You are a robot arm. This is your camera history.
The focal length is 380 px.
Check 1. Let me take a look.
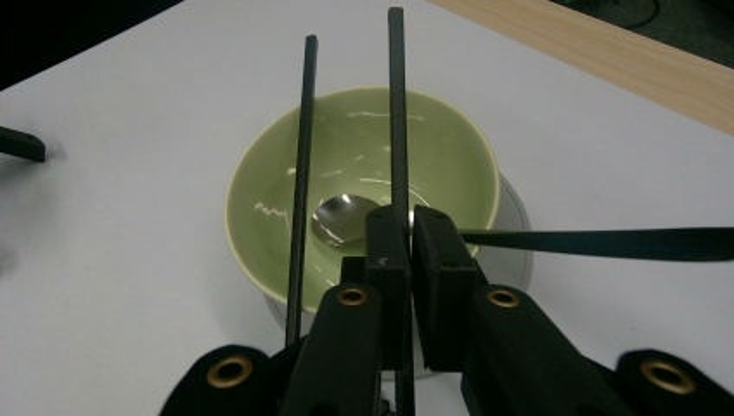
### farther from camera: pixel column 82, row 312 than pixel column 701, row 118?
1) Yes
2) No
2

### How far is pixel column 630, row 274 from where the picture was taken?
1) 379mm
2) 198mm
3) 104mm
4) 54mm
2

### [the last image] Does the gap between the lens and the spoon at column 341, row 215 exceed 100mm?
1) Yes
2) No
1

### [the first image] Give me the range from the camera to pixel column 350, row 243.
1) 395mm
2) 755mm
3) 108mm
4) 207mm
4

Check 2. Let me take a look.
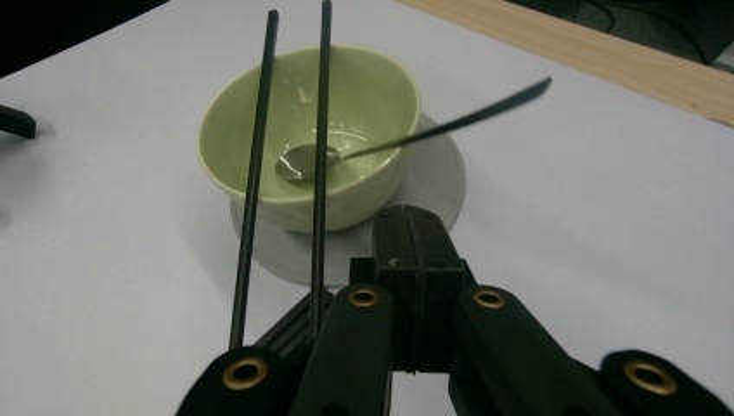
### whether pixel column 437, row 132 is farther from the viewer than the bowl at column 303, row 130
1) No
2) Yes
1

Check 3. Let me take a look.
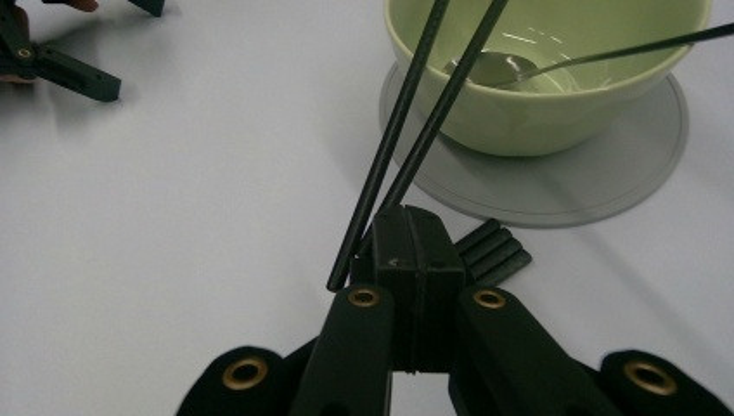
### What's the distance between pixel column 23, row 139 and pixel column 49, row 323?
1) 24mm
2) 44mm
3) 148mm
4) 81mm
3

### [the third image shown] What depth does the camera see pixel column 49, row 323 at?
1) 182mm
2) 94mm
1

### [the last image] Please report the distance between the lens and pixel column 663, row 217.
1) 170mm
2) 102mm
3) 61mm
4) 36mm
1

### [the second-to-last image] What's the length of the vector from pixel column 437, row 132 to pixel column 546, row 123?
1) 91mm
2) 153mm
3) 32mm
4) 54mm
2

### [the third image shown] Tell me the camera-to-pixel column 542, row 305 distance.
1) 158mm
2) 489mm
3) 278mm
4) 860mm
1

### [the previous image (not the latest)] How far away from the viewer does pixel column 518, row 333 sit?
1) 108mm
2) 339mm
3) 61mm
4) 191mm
3

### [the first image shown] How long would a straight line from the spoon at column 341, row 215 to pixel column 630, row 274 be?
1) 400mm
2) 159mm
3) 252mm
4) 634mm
2

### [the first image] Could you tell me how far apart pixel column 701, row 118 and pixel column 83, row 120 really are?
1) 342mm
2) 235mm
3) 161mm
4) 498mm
4

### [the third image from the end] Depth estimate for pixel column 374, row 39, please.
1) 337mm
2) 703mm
1

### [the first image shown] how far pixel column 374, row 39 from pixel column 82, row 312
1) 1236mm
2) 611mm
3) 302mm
3

